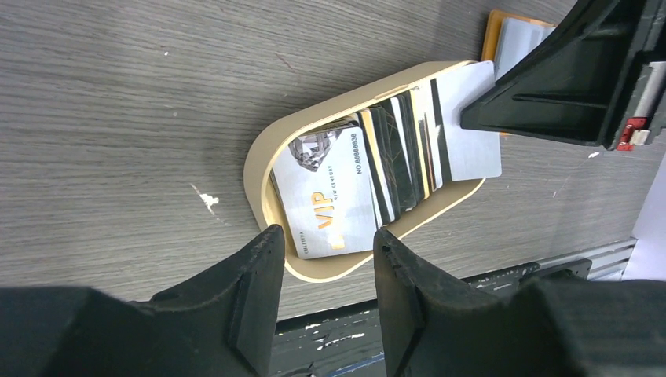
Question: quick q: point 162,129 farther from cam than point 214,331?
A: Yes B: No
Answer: A

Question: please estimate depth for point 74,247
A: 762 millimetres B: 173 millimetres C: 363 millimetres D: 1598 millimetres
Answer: B

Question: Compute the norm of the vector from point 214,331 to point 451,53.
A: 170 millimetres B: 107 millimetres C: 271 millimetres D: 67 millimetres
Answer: C

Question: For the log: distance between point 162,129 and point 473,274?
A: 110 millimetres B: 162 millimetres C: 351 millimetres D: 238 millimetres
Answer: C

